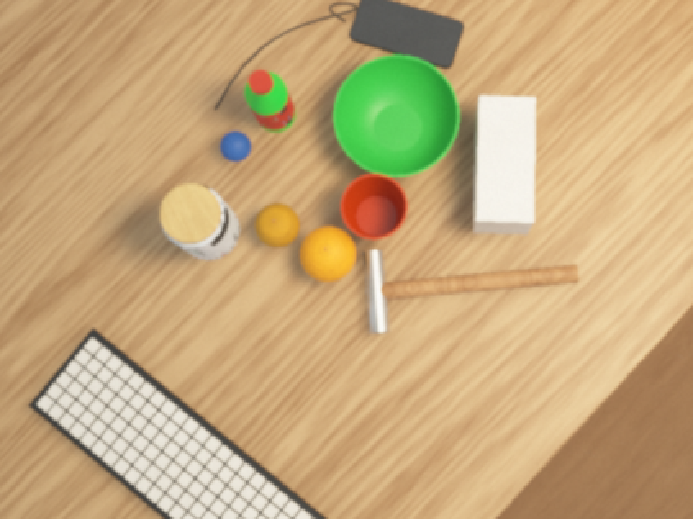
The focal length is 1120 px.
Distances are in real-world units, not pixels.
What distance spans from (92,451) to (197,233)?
33.5cm

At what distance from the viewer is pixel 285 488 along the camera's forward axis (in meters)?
1.480

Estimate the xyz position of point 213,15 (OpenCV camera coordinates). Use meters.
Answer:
(-0.189, -0.348, 1.592)

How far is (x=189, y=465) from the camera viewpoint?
1.490 meters

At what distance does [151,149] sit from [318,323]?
1.111ft

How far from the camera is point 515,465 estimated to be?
1.476 m

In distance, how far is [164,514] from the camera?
1.486 metres

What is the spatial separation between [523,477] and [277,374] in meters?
0.354

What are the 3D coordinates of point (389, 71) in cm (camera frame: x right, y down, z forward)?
(5.8, -25.9, 152.5)

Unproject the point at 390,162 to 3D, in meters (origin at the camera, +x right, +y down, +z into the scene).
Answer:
(0.061, -0.133, 1.531)

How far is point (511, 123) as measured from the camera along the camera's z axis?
1441 mm

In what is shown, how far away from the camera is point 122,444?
1.500m

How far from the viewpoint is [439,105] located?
1.526 m

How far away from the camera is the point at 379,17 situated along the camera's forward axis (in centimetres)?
156.7

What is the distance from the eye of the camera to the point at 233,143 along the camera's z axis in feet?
4.985
